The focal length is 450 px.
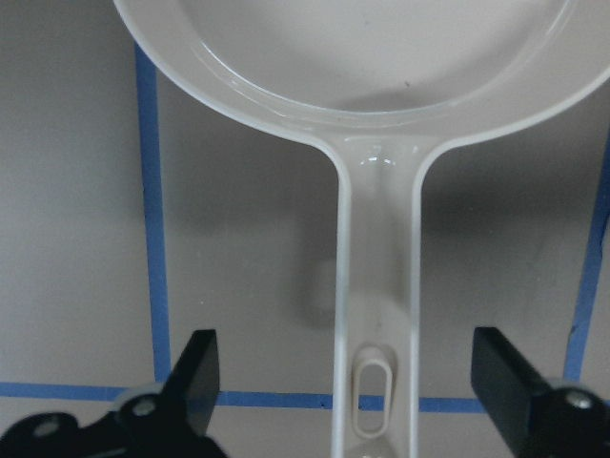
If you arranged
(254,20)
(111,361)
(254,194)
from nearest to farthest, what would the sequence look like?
(254,20) → (254,194) → (111,361)

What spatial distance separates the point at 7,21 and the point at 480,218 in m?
0.256

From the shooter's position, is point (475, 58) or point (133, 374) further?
point (133, 374)

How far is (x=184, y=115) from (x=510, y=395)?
188mm

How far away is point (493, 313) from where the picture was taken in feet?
0.817

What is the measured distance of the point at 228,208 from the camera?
23.5cm

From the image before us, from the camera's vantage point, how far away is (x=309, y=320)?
0.250 m

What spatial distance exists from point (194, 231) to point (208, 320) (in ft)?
0.169

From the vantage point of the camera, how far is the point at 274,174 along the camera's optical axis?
0.231 meters

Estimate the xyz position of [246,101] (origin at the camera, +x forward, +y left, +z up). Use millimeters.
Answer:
(201, 30, 57)

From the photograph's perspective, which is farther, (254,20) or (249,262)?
(249,262)

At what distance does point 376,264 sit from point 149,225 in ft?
0.432

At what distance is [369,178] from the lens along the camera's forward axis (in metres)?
0.167

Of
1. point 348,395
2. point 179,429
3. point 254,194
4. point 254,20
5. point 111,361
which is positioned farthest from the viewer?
point 111,361

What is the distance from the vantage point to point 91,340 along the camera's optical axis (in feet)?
0.833

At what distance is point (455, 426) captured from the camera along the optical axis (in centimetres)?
26.6

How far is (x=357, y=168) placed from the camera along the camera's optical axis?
166mm

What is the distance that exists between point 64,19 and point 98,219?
3.90 inches

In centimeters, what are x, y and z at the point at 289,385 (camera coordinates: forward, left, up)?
(26.0, 1.4, -9.2)

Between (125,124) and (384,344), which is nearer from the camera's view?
(384,344)

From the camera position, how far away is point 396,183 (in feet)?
0.545

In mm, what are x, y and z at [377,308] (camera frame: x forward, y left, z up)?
(170, -25, -31)

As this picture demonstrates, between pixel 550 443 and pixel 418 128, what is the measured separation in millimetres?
146
